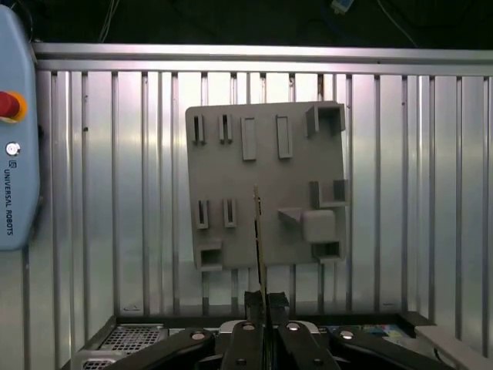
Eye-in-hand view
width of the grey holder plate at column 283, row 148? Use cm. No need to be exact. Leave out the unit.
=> 20
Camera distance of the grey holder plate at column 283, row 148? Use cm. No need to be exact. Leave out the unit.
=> 40
